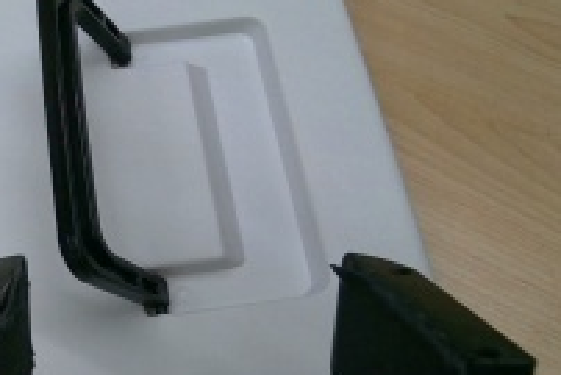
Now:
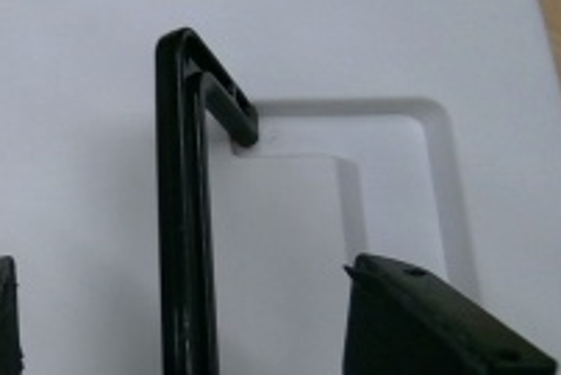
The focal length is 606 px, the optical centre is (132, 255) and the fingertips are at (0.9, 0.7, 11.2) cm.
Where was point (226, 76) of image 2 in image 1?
[94, 6]
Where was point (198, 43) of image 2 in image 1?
out of view
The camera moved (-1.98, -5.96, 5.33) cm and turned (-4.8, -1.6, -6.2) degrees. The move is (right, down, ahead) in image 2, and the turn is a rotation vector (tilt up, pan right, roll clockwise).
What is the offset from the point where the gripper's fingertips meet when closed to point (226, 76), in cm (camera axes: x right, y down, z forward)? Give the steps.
Same point in image 1: (94, 6)
Lens distortion: small
Corrected for the turn = (94, 6) rotated by (4.8, 1.6, 6.2) degrees = (141, -57)
Parallax in y = -57 − 76 = -133 px
Pixels from centre = -57 − 255 = -312 px
Depth = (focal length × move down − pixels from centre × move ahead) ÷ parallax = (606 × (-5.96) − (-312) × 5.33) ÷ (-133) = (-3611.76 − (-1662.96)) ÷ (-133) = -1948.8 ÷ (-133) = 14.7 cm
Right of the camera = (x − centre x) × depth ÷ focal length = (226 − 132) × 14.7 ÷ 606 = 2.3 cm
Down from the camera = (y − centre y) × depth ÷ focal length = (76 − 255) × 14.7 ÷ 606 = -4.3 cm
From the fingertips = (right, down, depth) − fingertips = (2.3, -4.3, 14.7) − (0.9, 0.7, 11.2) = (1.4, -5.0, 3.5) cm
Between the fingers? no
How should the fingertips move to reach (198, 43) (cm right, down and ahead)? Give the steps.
Same point in image 1: out of view, so can't triangulate
Estimated depth ≈ 13.1 cm
Right of the camera = (x − centre x) × depth ÷ focal length = (198 − 132) × 13.1 ÷ 606 = 1.4 cm
Down from the camera = (y − centre y) × depth ÷ focal length = (43 − 255) × 13.1 ÷ 606 = -4.6 cm
From the fingertips = (right, down, depth) − fingertips = (1.4, -4.6, 13.1) − (0.9, 0.7, 11.2) = (0.5, -5.3, 1.9) cm
Between the fingers? no
